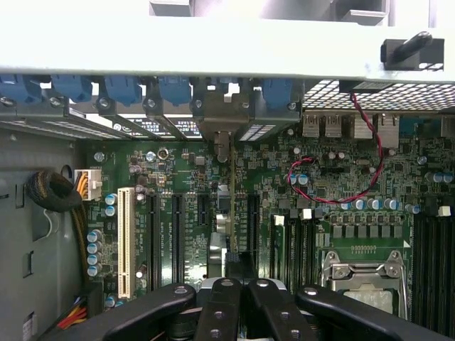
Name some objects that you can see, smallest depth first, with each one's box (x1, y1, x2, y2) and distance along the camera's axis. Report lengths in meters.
1. blue plastic clip: [0, 75, 42, 104]; 0.107 m
2. blue plastic clip: [51, 75, 92, 102]; 0.109 m
3. blue plastic clip: [105, 75, 142, 107]; 0.109 m
4. blue plastic clip: [159, 76, 191, 106]; 0.110 m
5. blue plastic clip: [262, 79, 292, 109]; 0.111 m
6. black cable bundle: [26, 170, 82, 212]; 0.168 m
7. white power connector: [75, 169, 102, 201]; 0.208 m
8. white PCI slot: [117, 188, 135, 298]; 0.219 m
9. black memory slot: [146, 194, 161, 291]; 0.228 m
10. blue capacitor: [297, 174, 309, 185]; 0.230 m
11. black memory slot: [172, 195, 185, 283]; 0.230 m
12. black memory slot: [198, 194, 210, 226]; 0.230 m
13. black memory slot: [247, 194, 260, 271]; 0.232 m
14. black memory slot: [283, 215, 295, 290]; 0.233 m
15. black memory slot: [303, 220, 316, 284]; 0.233 m
16. green motherboard: [85, 134, 455, 311]; 0.233 m
17. black memory slot: [269, 215, 277, 278]; 0.233 m
18. black memory slot: [412, 215, 455, 337]; 0.237 m
19. blue capacitor: [443, 173, 454, 183]; 0.237 m

